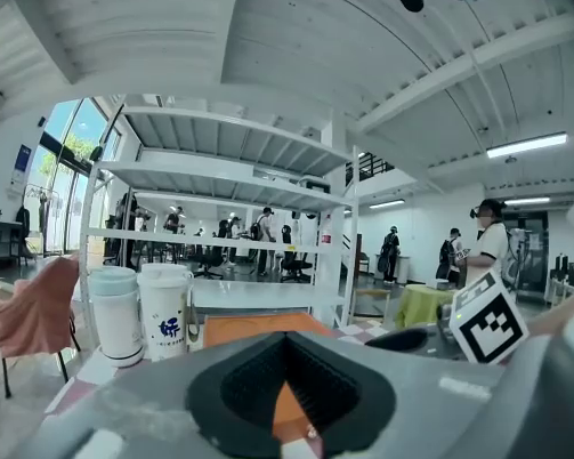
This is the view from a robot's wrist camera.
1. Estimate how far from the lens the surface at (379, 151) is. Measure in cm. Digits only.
233.2
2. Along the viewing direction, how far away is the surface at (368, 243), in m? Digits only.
5.305
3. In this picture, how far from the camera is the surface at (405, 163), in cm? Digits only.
259.4
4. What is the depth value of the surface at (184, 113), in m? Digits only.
0.901
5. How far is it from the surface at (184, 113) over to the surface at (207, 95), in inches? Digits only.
36.9
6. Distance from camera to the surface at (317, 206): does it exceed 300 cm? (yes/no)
No.
